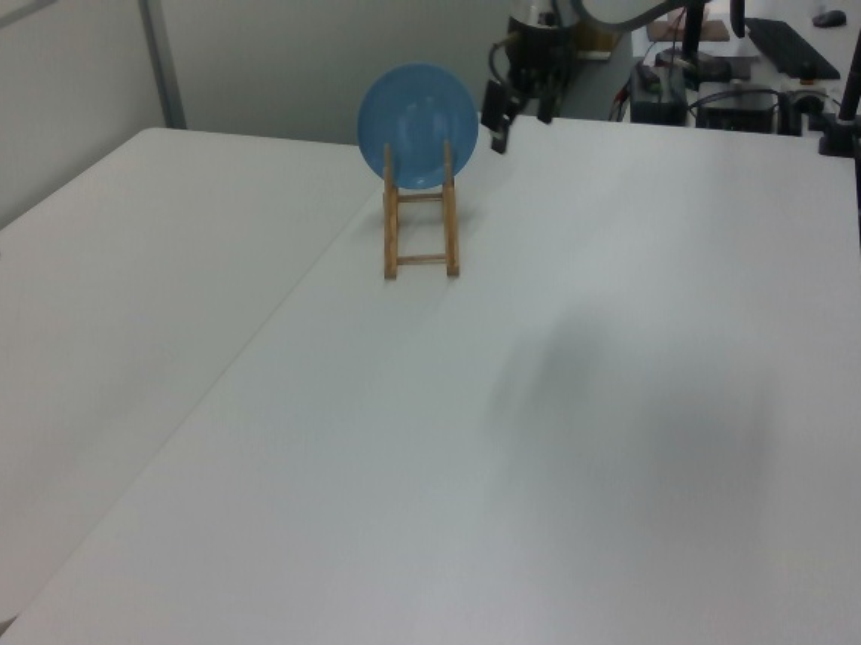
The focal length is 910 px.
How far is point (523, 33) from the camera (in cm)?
104.6
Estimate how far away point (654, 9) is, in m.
0.872
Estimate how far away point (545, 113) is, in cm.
118.0
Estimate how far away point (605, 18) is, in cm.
88.6
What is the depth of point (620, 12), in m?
0.876
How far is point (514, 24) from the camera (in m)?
1.044
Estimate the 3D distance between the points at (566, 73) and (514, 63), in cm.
10.9
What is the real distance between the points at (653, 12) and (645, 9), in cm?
1.0
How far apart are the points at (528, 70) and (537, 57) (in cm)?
2.0
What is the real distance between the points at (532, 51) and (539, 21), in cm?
4.1
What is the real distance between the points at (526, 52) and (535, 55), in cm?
1.1
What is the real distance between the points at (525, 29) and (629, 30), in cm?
17.5
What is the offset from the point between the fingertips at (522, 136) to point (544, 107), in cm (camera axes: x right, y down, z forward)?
3.0, -3.8, 0.5
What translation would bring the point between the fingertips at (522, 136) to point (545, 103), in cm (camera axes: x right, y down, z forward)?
3.1, -4.2, 0.0
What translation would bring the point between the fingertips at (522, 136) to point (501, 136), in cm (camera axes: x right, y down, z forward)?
-3.3, 1.2, -5.1
